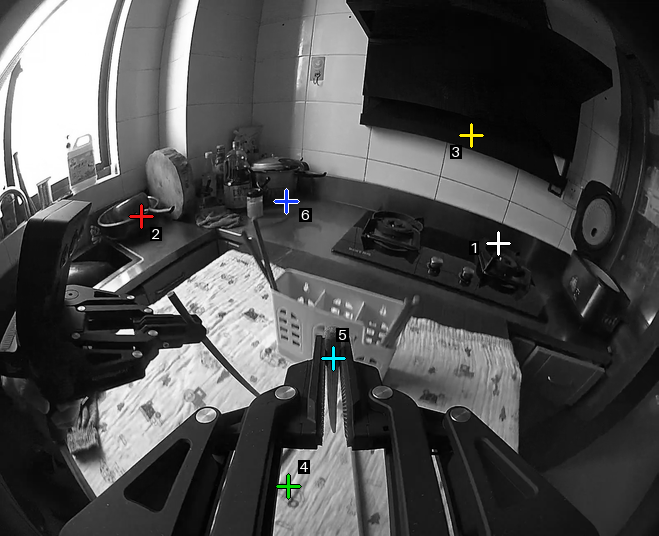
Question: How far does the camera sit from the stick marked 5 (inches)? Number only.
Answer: 4.2

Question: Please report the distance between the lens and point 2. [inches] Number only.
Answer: 28.3

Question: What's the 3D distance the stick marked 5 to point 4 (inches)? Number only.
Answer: 10.6

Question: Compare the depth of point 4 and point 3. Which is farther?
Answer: point 3

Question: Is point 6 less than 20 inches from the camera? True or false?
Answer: false

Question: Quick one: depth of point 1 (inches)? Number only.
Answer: 36.3

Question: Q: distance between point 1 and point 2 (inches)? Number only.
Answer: 56.7

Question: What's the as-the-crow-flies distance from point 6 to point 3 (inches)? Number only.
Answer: 33.4

